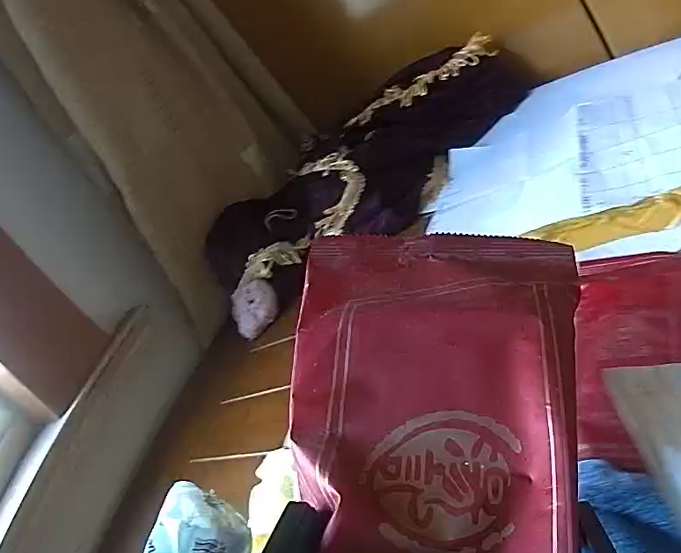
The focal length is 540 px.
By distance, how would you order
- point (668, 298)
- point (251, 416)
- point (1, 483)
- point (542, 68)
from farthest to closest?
point (542, 68) > point (1, 483) > point (251, 416) > point (668, 298)

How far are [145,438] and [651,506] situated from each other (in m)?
0.506

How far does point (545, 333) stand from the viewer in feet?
0.441

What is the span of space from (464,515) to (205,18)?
724 millimetres

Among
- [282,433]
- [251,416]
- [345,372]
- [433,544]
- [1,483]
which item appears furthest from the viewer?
[1,483]

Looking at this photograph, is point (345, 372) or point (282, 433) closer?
point (345, 372)

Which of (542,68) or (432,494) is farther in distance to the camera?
(542,68)

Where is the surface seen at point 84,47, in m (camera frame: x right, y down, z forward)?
(-0.277, -0.251, 0.495)

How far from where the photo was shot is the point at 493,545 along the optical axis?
3.82 inches

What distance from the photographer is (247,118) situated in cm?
69.0

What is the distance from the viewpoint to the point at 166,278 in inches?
24.40

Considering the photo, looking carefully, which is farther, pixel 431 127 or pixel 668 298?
pixel 431 127

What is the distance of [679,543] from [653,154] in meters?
0.313

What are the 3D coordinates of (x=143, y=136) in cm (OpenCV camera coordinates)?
(-20.8, -15.1, 53.0)

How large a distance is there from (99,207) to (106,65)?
0.160 meters

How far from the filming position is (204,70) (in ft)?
2.022

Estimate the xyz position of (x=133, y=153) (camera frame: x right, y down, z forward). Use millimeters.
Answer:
(-213, -130, 517)

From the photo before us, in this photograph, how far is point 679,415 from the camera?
12.0 cm

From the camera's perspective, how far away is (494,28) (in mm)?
574

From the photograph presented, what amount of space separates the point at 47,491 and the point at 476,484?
451 mm

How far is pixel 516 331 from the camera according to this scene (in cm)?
13.9

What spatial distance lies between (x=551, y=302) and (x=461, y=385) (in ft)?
0.114

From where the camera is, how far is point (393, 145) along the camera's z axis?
0.541 m
